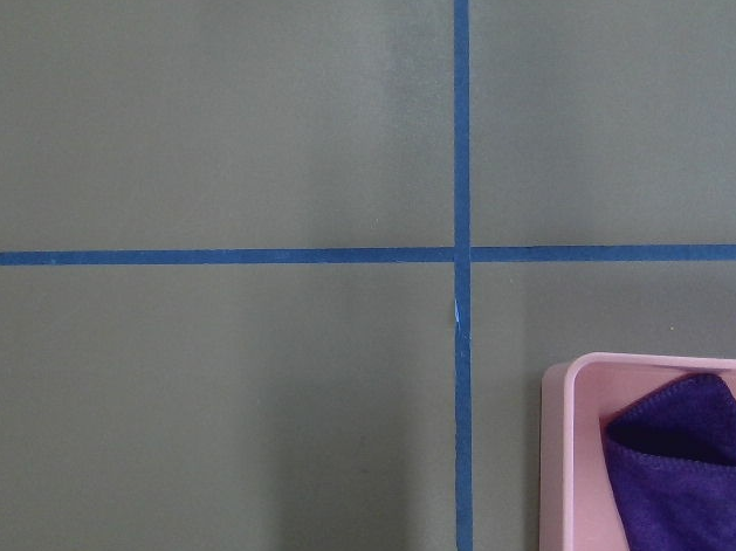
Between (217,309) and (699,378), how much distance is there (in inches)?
12.00

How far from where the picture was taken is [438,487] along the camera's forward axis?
1.112ft

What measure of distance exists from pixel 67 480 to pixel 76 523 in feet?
0.096

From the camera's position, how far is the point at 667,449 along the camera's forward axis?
0.318 m

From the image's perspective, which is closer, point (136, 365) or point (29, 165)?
point (136, 365)

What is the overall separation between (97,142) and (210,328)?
0.161 metres

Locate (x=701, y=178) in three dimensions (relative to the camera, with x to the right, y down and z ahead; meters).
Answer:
(0.210, -0.061, 0.338)

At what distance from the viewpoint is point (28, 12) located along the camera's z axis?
1.349 ft

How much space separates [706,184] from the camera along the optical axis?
1.107ft

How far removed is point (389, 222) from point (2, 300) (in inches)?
11.13

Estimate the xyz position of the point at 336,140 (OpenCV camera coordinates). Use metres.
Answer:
(-0.022, -0.092, 0.370)

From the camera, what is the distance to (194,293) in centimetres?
37.2

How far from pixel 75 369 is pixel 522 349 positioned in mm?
303

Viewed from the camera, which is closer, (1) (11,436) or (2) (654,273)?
(2) (654,273)

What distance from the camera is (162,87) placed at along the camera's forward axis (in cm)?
39.0

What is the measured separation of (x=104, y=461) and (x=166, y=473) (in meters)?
0.045

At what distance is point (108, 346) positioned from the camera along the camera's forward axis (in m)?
0.376

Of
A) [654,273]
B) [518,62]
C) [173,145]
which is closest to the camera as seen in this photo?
[654,273]

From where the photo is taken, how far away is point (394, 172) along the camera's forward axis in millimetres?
363

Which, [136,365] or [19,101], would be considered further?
[19,101]

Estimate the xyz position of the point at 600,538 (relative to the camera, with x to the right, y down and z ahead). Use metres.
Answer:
(0.140, 0.158, 0.324)

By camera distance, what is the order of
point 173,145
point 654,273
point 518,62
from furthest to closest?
1. point 173,145
2. point 518,62
3. point 654,273

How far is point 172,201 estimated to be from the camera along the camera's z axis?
0.381 meters
